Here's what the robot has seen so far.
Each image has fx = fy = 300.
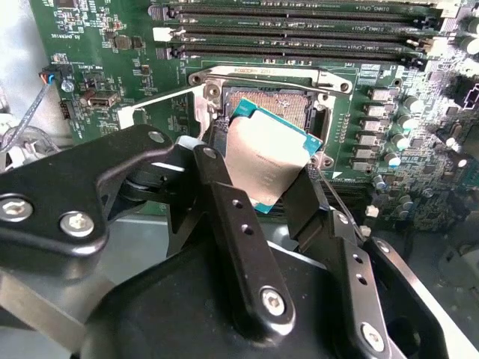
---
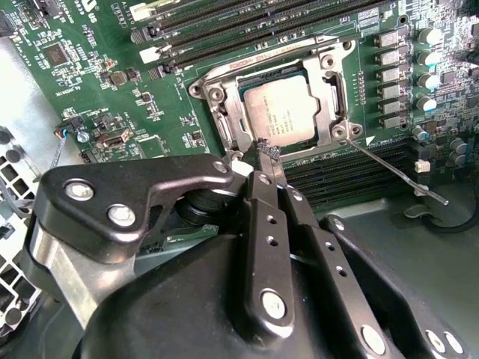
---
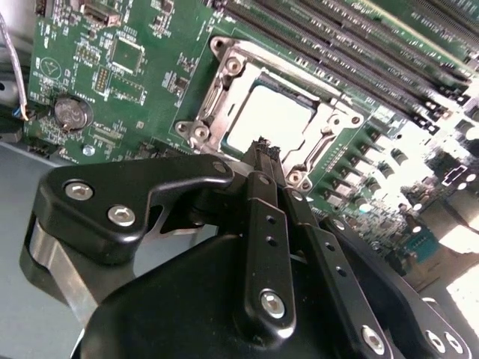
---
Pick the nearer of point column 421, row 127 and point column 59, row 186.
point column 59, row 186
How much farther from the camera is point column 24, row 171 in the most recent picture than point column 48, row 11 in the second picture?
2.6 cm
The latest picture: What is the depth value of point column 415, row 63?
~16.2 cm
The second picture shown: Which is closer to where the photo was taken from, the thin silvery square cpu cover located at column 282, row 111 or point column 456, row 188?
the thin silvery square cpu cover located at column 282, row 111
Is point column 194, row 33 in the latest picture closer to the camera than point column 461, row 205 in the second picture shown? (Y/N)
Y
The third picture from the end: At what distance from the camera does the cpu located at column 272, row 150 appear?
~14.6 cm
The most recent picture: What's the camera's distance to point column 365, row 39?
~15.6 cm
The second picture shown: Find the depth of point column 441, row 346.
~7.7 cm
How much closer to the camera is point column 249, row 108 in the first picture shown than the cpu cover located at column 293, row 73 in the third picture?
3.0 cm
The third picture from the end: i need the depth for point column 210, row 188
~9.0 cm
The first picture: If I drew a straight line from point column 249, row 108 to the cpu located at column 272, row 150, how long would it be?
~2.3 cm
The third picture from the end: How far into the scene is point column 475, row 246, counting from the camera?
~19.7 cm
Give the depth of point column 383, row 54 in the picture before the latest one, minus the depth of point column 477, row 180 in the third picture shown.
-3.0 cm
